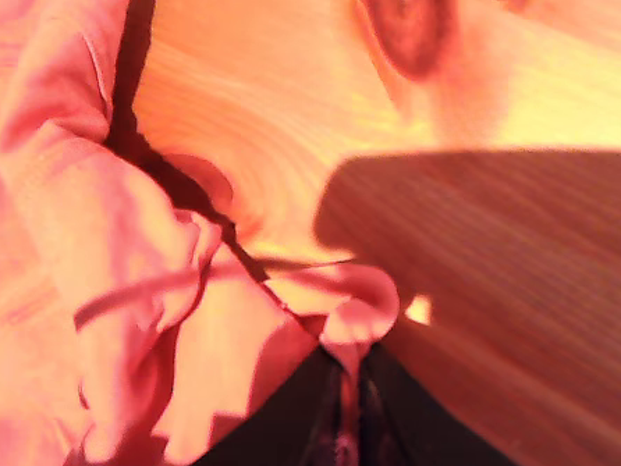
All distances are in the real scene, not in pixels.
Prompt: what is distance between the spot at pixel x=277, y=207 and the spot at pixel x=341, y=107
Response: 3.3 cm.

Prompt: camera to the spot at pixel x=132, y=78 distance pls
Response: 20.4 cm.

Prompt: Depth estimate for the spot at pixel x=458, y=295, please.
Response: 15.8 cm.

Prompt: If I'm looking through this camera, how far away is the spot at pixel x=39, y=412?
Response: 17.1 cm.

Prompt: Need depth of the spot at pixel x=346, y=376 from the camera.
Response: 11.6 cm.

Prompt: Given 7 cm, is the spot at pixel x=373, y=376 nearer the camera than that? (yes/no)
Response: No.

